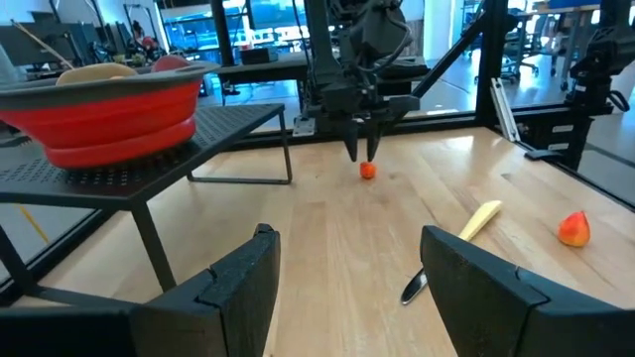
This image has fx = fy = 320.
Query: Which side of the frame should the arm head for if it wants to avoid the brown kiwi-like fruit at (104,70): left or right?
Result: Right
Query: Wedging a spacer between the brown kiwi-like fruit at (104,70) and the knife at (488,209), should it be placed just left or right of the brown kiwi-like fruit at (104,70) in the image?
Result: Right
